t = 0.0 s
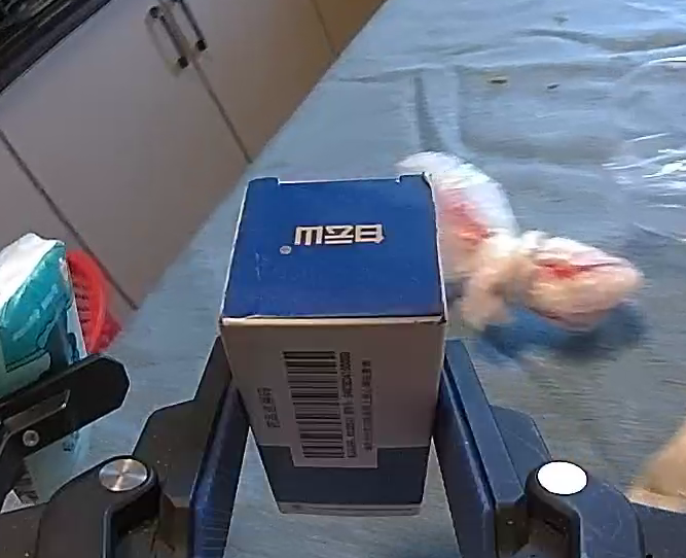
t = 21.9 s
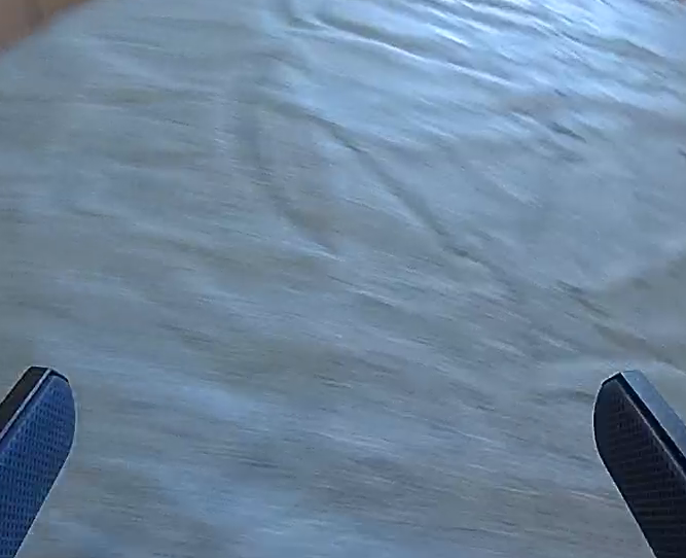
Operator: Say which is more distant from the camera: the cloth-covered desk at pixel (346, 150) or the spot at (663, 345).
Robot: The cloth-covered desk at pixel (346, 150)
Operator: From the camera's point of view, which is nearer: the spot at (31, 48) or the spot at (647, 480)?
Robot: The spot at (647, 480)
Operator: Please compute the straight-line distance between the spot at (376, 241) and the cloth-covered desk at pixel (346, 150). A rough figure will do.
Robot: 2 inches
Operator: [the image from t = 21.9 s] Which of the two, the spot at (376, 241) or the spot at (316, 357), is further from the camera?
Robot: The spot at (376, 241)
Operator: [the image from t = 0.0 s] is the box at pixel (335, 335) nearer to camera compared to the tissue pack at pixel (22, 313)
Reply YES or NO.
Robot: YES
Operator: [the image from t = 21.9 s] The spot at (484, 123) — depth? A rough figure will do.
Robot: 12 inches
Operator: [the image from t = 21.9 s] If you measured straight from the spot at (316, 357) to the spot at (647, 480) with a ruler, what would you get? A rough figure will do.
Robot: 5 inches
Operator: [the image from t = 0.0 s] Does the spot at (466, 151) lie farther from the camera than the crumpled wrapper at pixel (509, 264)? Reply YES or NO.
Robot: YES
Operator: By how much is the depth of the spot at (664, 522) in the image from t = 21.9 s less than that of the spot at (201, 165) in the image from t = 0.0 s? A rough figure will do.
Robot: 42 inches
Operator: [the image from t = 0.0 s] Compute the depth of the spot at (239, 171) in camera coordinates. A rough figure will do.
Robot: 49 inches
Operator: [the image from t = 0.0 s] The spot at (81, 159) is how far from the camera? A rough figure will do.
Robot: 37 inches
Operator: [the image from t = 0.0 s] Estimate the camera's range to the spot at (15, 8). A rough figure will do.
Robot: 39 inches
